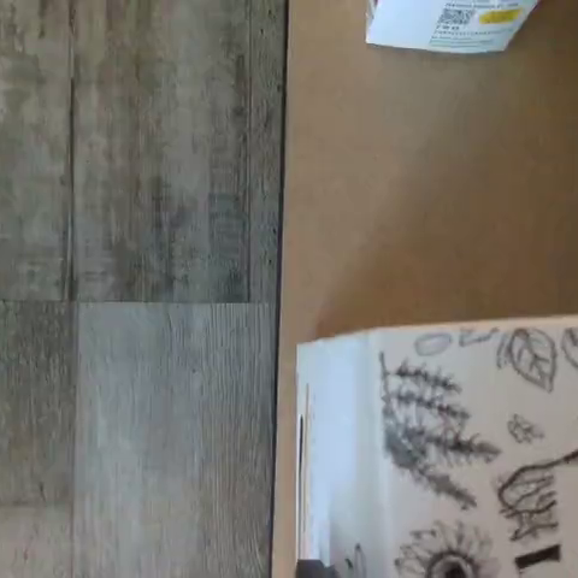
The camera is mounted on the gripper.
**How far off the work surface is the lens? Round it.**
The camera is 29 cm above the work surface.

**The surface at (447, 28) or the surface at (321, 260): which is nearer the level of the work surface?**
The one that's lower is the surface at (321, 260).

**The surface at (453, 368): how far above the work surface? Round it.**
Relative to the work surface, the height of the surface at (453, 368) is 18 cm.

